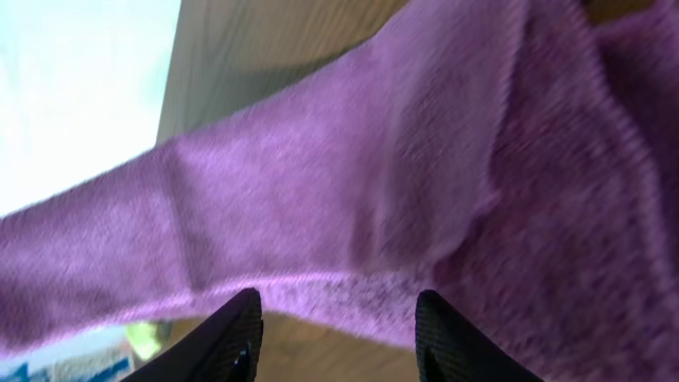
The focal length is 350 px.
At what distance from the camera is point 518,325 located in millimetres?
102

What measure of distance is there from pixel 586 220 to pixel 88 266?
195 millimetres

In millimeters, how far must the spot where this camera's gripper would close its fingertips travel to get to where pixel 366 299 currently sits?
47

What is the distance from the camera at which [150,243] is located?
160mm

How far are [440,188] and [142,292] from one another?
0.472ft

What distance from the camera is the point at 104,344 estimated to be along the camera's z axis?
0.975 meters

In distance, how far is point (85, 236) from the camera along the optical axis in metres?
0.156

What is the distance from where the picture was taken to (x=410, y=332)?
0.421 feet

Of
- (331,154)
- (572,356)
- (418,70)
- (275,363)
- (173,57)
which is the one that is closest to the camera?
(572,356)

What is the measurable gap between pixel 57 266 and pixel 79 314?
25 mm

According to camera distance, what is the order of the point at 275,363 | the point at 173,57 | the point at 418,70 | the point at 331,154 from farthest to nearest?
the point at 173,57 → the point at 275,363 → the point at 331,154 → the point at 418,70

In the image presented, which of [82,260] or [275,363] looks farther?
[275,363]

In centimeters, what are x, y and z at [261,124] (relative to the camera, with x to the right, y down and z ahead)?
(-3.3, -2.9, 15.3)

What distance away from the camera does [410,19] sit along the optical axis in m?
0.125

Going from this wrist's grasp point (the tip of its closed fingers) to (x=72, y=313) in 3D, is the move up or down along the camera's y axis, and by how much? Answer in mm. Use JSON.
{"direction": "down", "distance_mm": 23}

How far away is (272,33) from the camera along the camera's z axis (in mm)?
209

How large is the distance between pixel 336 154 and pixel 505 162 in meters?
0.067

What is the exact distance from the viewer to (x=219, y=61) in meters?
0.278

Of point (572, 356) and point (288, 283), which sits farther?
point (288, 283)

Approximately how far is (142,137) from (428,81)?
0.480 meters

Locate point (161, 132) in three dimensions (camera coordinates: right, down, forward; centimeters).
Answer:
(-22.7, -7.5, 44.5)

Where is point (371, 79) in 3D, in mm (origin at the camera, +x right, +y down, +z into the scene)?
(14, -44, 138)

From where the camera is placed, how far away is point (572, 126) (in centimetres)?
8.9

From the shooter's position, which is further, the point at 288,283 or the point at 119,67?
the point at 119,67

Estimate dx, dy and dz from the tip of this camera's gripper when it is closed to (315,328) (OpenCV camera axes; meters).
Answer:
(-0.011, 0.041, 0.093)

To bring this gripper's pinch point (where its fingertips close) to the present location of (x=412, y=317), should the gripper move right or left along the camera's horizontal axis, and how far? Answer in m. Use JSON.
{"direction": "right", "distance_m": 0.028}

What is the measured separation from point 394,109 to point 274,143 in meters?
0.055
